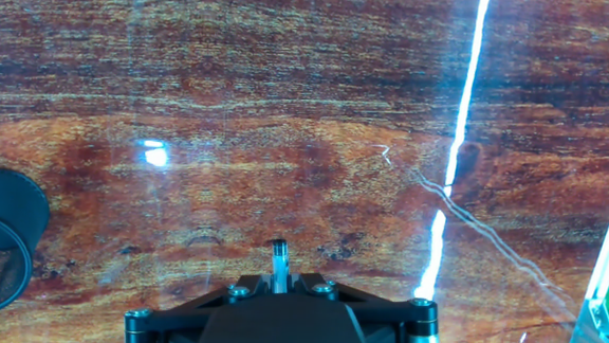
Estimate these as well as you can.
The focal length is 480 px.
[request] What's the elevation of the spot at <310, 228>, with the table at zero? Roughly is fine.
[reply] about 0 centimetres
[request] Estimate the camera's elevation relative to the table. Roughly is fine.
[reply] about 45 centimetres
